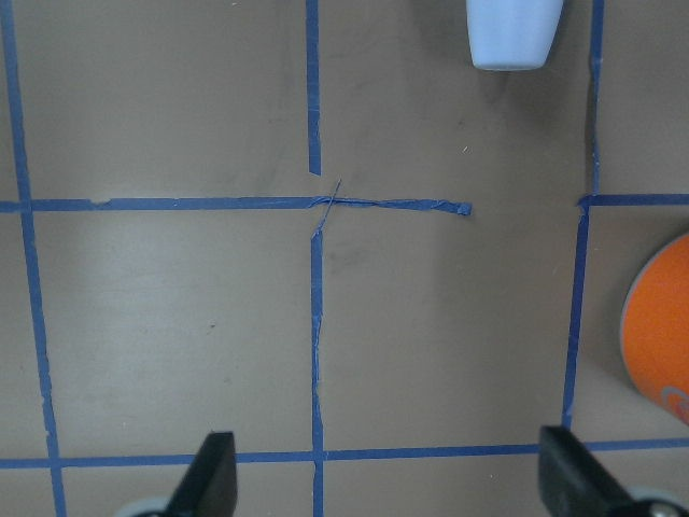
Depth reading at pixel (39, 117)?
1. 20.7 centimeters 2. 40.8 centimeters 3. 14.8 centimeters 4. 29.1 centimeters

2

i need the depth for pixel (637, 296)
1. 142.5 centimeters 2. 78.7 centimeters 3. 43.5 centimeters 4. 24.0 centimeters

3

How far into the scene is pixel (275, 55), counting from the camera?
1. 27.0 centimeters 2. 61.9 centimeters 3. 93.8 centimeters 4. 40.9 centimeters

4

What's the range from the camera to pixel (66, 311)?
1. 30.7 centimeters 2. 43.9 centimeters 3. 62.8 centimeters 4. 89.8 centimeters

2

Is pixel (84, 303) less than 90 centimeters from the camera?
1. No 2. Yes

2

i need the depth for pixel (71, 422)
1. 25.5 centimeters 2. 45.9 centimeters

2

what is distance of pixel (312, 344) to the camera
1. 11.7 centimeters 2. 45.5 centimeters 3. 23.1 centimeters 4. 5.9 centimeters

2

